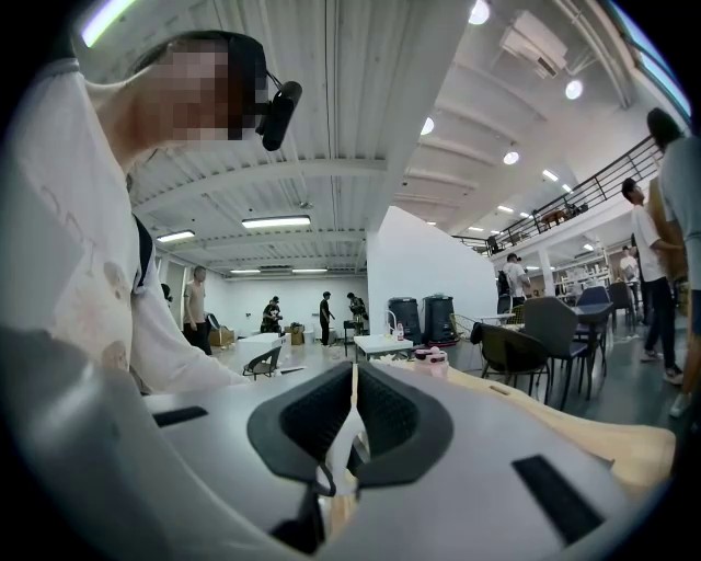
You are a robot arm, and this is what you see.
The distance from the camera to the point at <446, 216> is 4.97 metres.
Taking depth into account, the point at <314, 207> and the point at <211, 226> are 2.25 metres apart.
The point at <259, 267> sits 4.55 metres from the camera.
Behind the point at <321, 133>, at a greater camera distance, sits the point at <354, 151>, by 0.27 metres.
